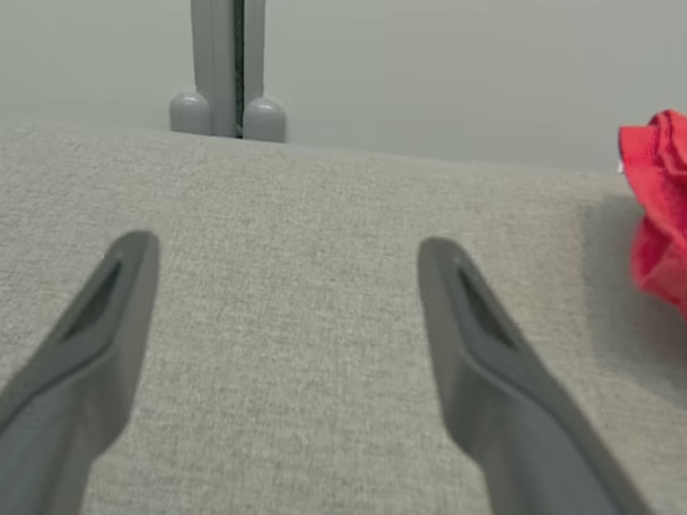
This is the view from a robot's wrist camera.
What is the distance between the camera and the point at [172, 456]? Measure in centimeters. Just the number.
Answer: 16.6
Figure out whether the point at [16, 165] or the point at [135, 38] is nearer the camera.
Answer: point at [16, 165]
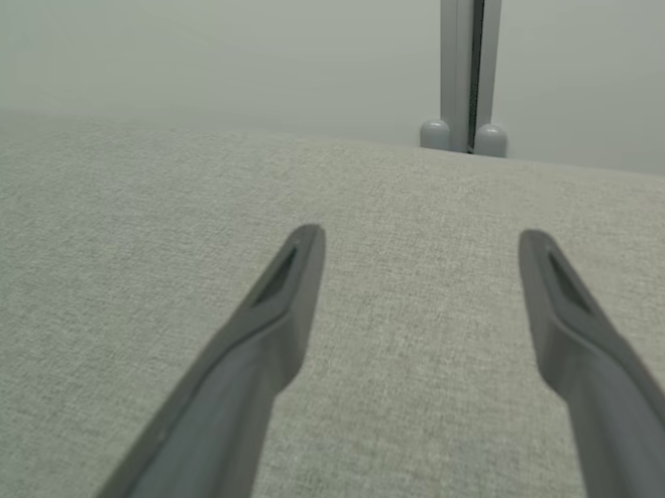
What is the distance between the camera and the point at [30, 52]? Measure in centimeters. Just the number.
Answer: 78.3
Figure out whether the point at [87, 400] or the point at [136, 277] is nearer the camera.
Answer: point at [87, 400]
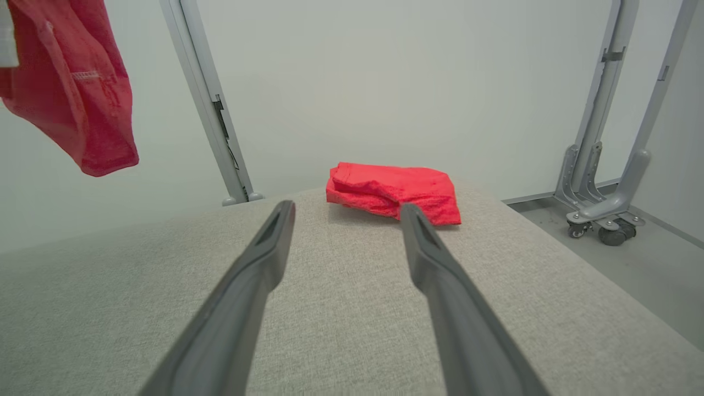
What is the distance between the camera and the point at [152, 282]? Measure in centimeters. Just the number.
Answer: 27.6
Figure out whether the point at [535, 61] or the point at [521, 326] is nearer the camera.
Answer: point at [521, 326]
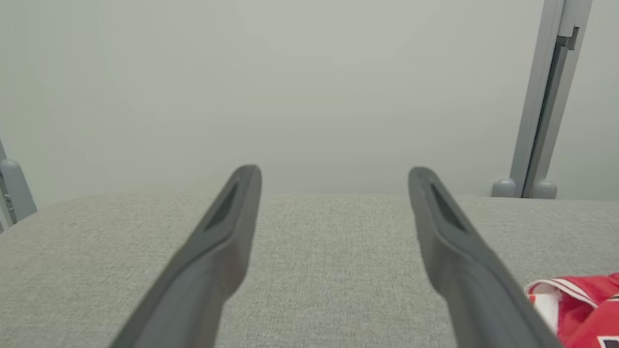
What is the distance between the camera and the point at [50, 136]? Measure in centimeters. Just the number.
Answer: 76.8
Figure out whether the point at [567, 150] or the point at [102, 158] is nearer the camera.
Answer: point at [567, 150]
